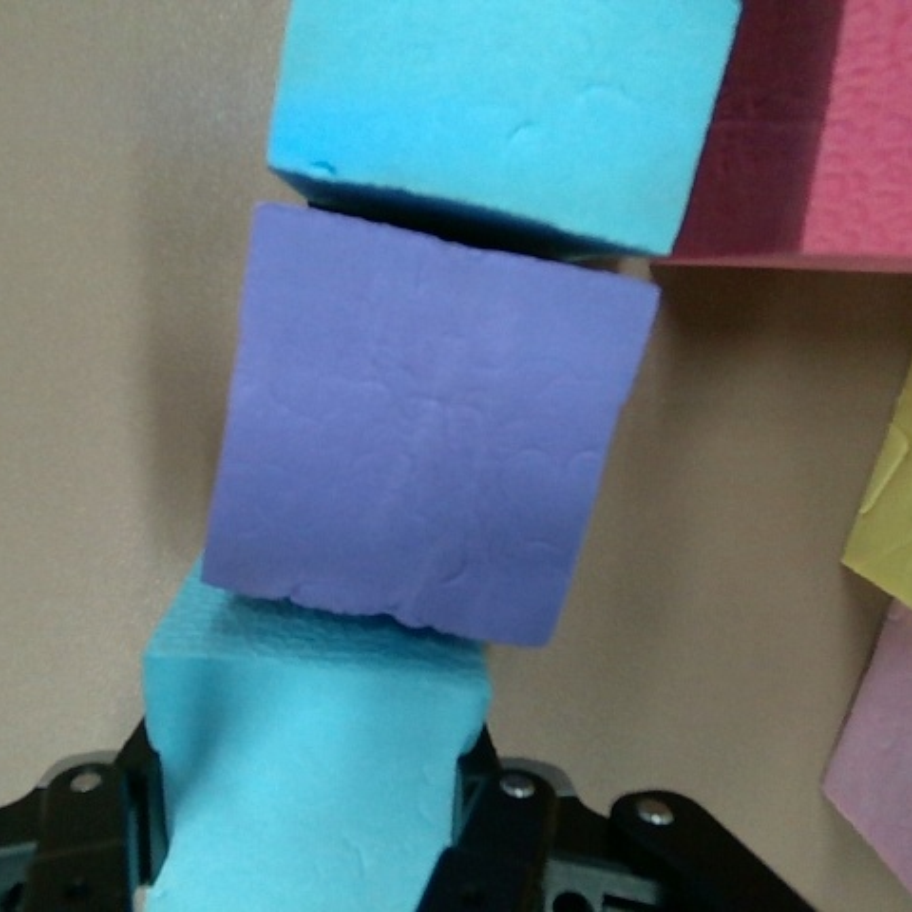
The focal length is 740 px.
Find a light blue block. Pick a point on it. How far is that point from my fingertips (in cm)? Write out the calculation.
Where the fingertips would meet: pixel (318, 742), depth: about 16.4 cm
Light blue block: pixel (546, 118), depth: about 9.8 cm
Ahead = object depth - fingertip depth = 9.8 - 16.4 = -6.6 cm
Right of the fingertips: about 3.5 cm
Down from the fingertips: about -10.8 cm
Distance = sqrt(ahead^2 + right^2 + down^2) = sqrt((-6.6)^2 + 3.5^2 + (-10.8)^2) = 13.1 cm
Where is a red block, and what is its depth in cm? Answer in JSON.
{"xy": [835, 162], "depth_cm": 10.1}
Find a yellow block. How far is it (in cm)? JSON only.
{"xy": [905, 546], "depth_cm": 15.8}
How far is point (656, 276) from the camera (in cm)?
15.8
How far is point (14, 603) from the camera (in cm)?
18.1
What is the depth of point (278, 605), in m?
0.133
